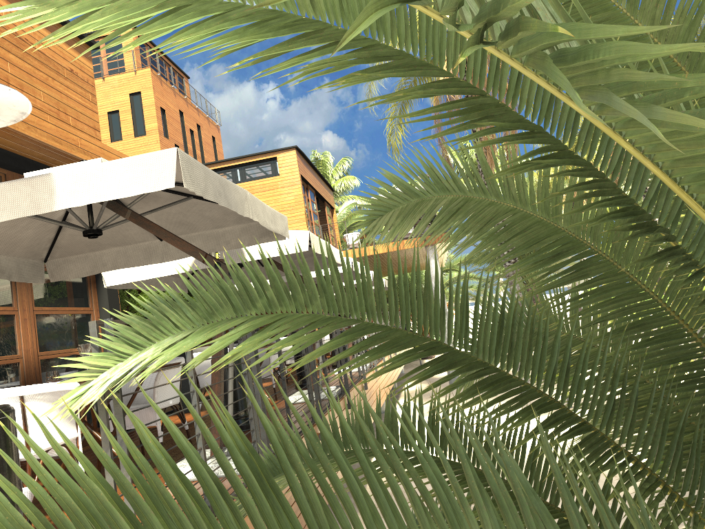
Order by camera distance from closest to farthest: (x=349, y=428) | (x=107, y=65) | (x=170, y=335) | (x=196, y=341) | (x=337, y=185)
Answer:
1. (x=349, y=428)
2. (x=196, y=341)
3. (x=170, y=335)
4. (x=107, y=65)
5. (x=337, y=185)

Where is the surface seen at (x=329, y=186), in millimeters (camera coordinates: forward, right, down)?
(27506, -1039, -2996)

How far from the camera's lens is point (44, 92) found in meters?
6.61

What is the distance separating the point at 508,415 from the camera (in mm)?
2153

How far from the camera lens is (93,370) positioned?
7.16ft

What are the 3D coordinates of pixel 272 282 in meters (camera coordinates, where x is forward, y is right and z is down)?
(2.00, -0.26, 0.10)

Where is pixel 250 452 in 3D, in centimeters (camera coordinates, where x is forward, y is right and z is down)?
(98, -16, 32)

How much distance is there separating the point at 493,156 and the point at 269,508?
1.92 metres

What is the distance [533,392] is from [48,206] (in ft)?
8.90

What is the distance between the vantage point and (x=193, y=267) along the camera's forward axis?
6.63 m

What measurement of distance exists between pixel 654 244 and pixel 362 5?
48.1 inches

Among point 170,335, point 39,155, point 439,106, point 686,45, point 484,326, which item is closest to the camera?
point 686,45

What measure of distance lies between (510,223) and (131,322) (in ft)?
4.80

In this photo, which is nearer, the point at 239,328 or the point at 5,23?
the point at 5,23

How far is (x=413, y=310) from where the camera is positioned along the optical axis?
5.92 feet

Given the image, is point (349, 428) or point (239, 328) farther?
point (239, 328)

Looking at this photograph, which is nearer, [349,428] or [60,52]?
[349,428]

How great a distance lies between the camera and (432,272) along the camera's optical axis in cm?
2062

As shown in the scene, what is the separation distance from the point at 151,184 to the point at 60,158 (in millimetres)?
3742

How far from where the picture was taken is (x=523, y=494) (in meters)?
1.08

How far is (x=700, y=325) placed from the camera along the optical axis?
6.07 ft

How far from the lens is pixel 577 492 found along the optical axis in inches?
43.9

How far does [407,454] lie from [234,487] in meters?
1.34
